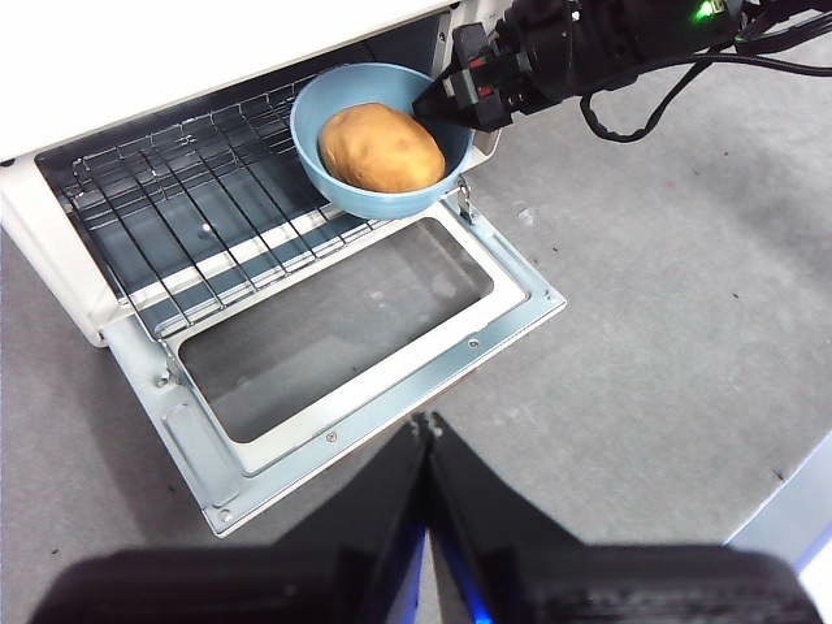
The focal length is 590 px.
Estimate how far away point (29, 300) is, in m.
0.454
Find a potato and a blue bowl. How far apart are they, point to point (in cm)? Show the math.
Potato: pixel (377, 148), depth ≈ 39.9 cm
Blue bowl: pixel (359, 83), depth ≈ 42.7 cm
Gap in the image plane ≈ 5.7 cm
Depth gap = 42.7 − 39.9 = 2.8 cm
Total distance = √(gap in the image plane² + depth gap²) = √(5.7² + 2.8²) = 6.4 cm
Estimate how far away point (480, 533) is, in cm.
8.0
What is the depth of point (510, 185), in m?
0.575
